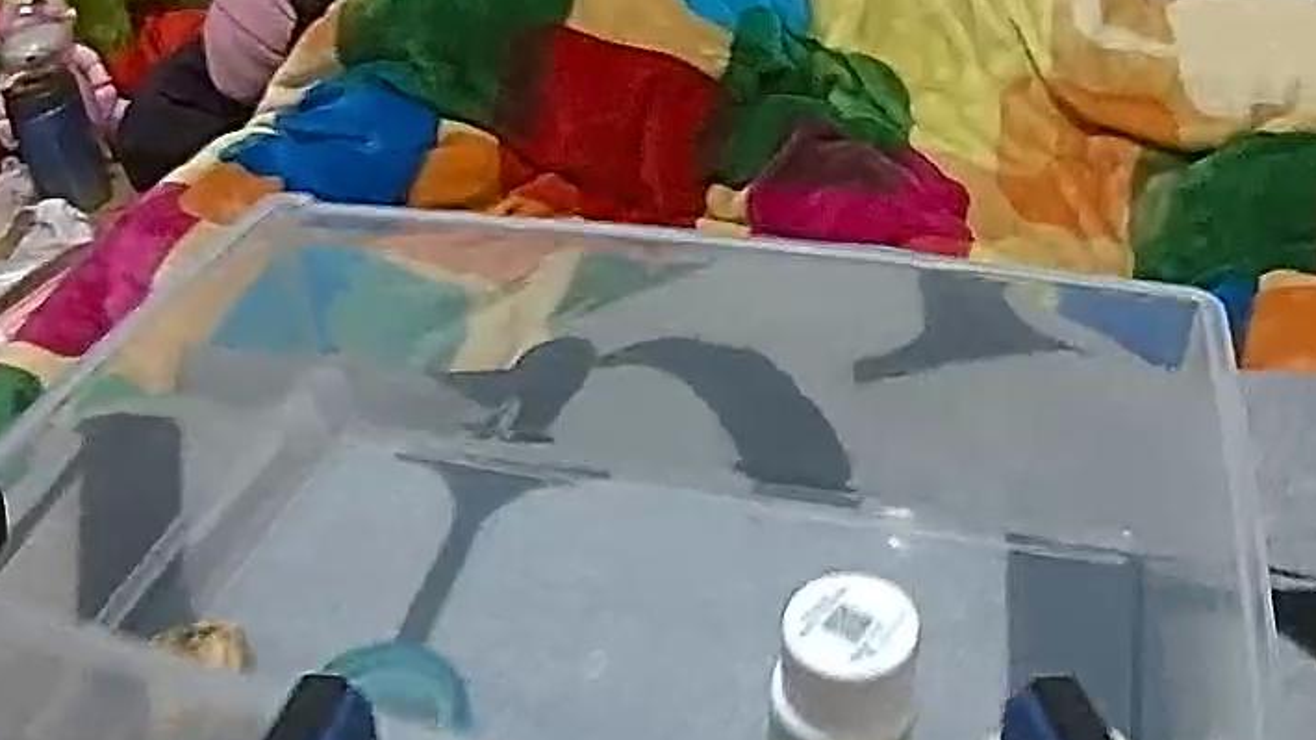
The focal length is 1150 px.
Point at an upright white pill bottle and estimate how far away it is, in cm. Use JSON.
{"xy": [840, 696], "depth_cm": 19.8}
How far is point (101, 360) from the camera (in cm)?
24.6
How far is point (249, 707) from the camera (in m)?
0.168
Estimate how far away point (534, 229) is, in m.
0.284
